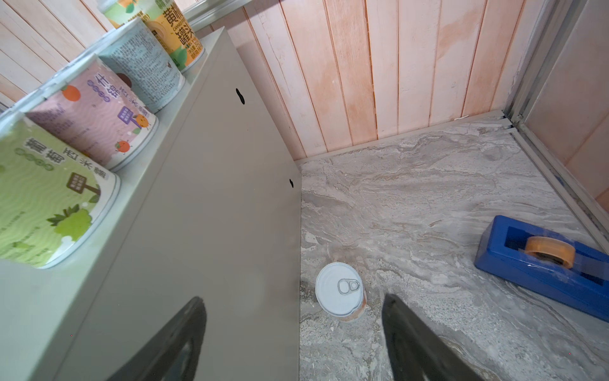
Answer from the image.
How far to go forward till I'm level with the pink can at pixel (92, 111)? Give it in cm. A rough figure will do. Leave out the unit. 11
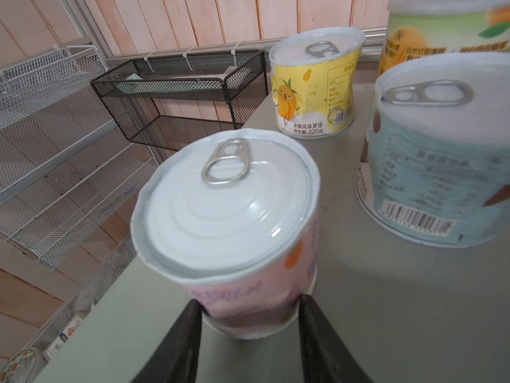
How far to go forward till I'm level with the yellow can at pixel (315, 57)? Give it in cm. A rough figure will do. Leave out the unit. 12
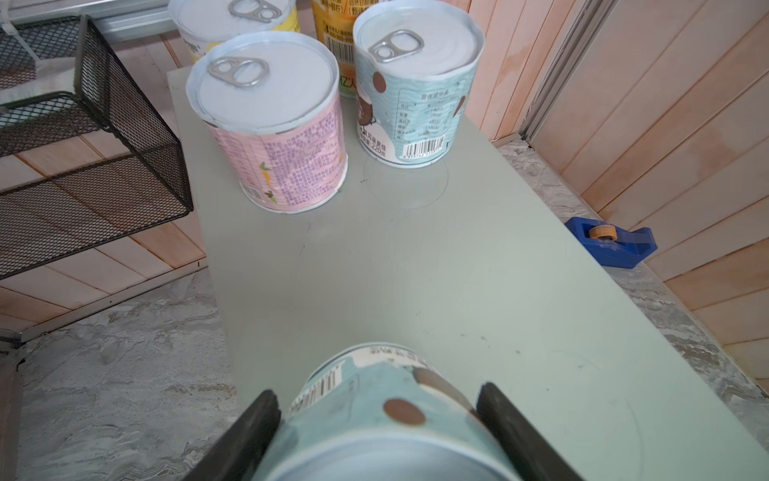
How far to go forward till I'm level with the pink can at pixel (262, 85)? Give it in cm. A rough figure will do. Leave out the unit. 10
